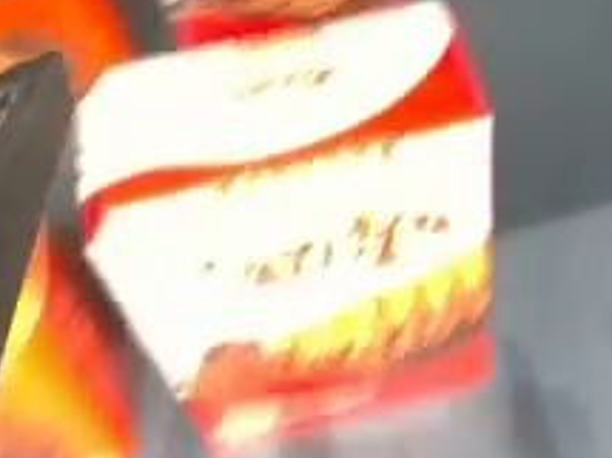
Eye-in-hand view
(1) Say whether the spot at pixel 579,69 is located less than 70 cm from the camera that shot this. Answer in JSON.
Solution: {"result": true}
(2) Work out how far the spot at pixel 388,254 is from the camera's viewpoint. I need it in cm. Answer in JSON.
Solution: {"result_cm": 25.4}
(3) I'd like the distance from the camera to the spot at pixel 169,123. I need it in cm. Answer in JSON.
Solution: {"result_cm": 21.8}
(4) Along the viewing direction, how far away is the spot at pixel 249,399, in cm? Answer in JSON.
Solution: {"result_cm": 29.9}
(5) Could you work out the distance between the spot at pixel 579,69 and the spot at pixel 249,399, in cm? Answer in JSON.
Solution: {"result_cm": 21.5}
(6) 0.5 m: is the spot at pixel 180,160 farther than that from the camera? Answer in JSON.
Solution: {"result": false}
